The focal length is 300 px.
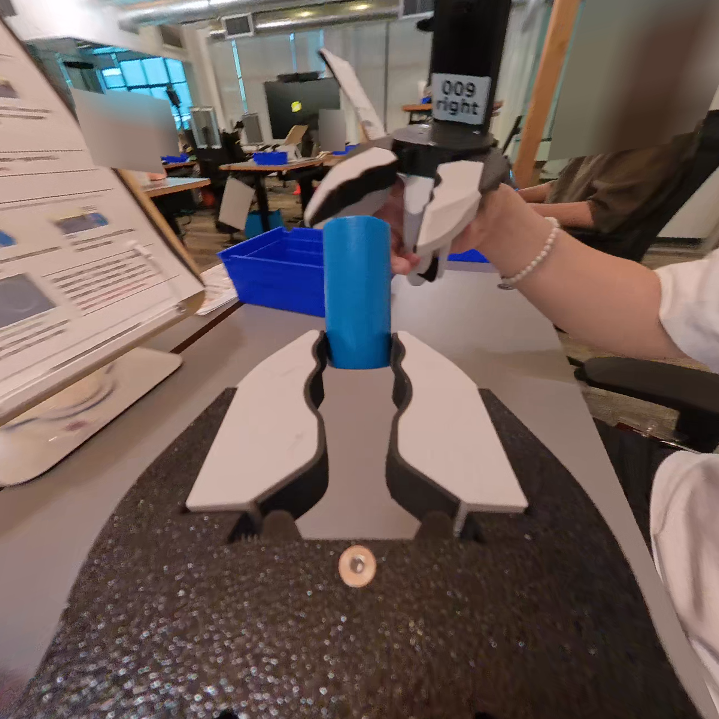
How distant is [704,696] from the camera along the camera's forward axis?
0.18 m

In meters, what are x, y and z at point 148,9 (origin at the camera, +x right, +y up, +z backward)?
(-3.371, 5.581, -4.810)

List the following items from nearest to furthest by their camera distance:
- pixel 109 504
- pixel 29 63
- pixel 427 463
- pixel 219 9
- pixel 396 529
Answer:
pixel 427 463
pixel 396 529
pixel 109 504
pixel 29 63
pixel 219 9

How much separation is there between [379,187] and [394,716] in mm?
237

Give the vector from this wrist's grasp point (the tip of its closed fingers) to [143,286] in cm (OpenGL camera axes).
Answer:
(-25.8, 7.7, -21.9)

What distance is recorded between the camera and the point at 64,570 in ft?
0.79

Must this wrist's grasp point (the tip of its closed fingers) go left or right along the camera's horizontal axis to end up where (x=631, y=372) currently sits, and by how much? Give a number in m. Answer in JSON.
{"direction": "right", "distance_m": 0.424}

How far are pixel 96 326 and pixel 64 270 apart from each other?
0.204ft

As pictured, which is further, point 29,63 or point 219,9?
point 219,9

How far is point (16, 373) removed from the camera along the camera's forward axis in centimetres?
26.0

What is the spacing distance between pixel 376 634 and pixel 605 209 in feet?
4.23

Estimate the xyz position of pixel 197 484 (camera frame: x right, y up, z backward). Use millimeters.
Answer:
(-35, -27, -65)

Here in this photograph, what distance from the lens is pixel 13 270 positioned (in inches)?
10.89

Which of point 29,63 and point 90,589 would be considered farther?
point 29,63

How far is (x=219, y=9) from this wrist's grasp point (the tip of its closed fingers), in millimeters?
7432

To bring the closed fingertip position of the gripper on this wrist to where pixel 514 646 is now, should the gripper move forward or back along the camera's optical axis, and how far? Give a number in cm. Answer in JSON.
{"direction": "back", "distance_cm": 10.2}

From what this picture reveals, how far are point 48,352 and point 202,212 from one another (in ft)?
18.66

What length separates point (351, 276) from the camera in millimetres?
120

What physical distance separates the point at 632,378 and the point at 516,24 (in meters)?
6.26

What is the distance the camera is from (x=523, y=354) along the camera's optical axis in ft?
1.50

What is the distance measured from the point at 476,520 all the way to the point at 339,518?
23.9 cm

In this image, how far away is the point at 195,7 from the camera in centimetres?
469.0

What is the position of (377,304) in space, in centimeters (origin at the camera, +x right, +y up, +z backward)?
(0.7, 2.2, -12.3)

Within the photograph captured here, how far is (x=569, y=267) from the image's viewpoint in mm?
312

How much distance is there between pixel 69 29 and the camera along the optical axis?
15.252 ft

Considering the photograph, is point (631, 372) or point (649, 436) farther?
point (631, 372)

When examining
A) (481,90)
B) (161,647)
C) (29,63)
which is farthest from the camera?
(29,63)
